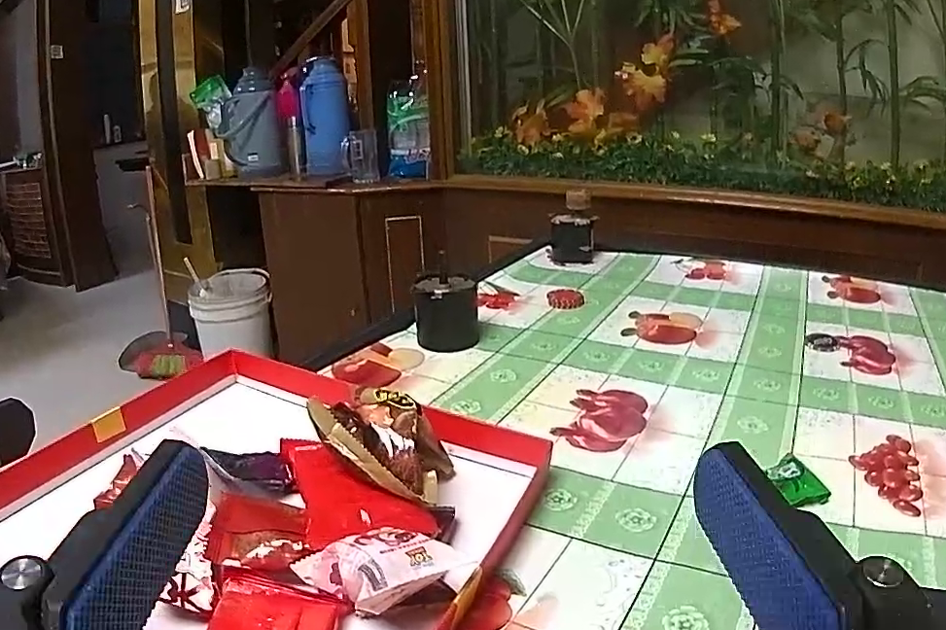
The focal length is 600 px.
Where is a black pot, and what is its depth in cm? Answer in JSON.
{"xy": [447, 310], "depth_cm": 52.9}
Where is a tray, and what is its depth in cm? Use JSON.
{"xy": [510, 519], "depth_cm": 27.8}
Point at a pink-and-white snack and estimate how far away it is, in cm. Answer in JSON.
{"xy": [384, 568], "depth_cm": 21.1}
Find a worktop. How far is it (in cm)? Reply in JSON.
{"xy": [919, 383], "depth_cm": 39.3}
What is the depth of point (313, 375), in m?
0.415
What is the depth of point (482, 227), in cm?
165.8
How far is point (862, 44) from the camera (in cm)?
110.3
